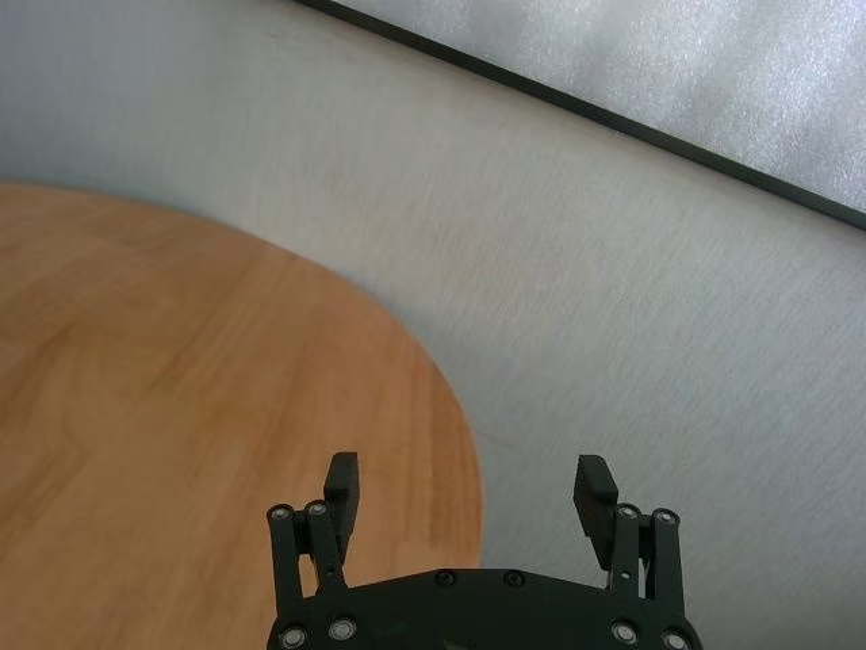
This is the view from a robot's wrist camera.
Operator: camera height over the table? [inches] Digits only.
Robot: 9.9
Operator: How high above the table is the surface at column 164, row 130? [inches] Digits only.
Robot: 2.9
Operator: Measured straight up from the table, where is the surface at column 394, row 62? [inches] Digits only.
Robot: 8.6
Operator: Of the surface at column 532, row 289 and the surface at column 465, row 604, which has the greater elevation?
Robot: surface at column 465, row 604
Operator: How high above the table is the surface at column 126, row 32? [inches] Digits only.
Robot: 6.1
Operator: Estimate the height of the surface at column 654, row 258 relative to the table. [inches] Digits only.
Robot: 5.7
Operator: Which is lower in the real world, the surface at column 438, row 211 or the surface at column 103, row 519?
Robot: surface at column 103, row 519
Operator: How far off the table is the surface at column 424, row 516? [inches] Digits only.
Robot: 0.0
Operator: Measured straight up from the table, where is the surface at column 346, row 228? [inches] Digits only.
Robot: 2.0
